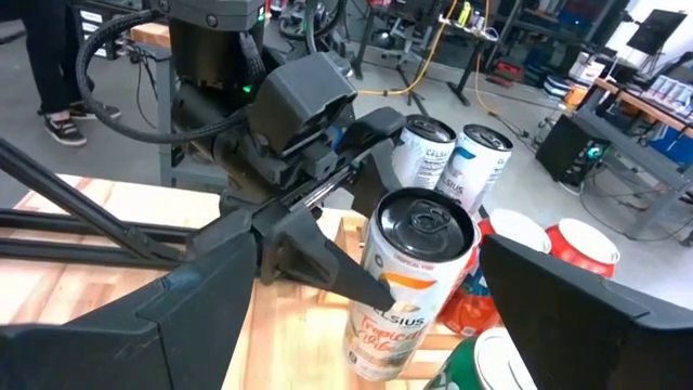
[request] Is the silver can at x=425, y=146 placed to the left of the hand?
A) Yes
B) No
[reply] B
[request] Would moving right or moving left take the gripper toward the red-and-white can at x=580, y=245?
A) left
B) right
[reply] B
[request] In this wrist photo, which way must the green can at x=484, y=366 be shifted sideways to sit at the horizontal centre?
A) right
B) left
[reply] B
